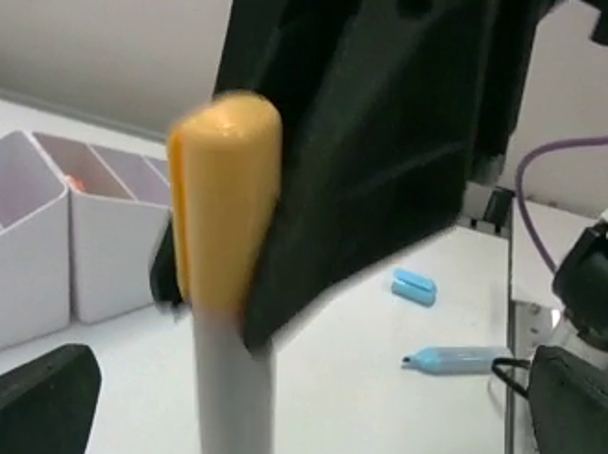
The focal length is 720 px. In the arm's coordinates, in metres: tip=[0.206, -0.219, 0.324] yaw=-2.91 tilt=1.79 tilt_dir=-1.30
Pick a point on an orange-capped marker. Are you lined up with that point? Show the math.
Orange-capped marker: at (224, 150)
Where the gripper would land if it went straight down: below the image
Error right in the image ≈ -0.021 m
Error up in the image ≈ 0.005 m
Image right, in the arm's axes = (cos(yaw), sin(yaw)) = (cos(-2.91), sin(-2.91)) = (-0.973, -0.230)
Image up, in the arm's axes = (-sin(yaw), cos(yaw)) = (0.230, -0.973)
Move = error right * image right + error up * image up = -0.021 * (-0.973, -0.230) + 0.005 * (0.230, -0.973) = (0.022, 0.000) m
New position = tip + move = (0.206, -0.219) + (0.022, 0.000) = (0.228, -0.219) m
Distance to move = sqrt(0.022^2 + 0.000^2) = 0.022 m
Lined up (within 0.02 m)? 0.022 >= 0.02, so no
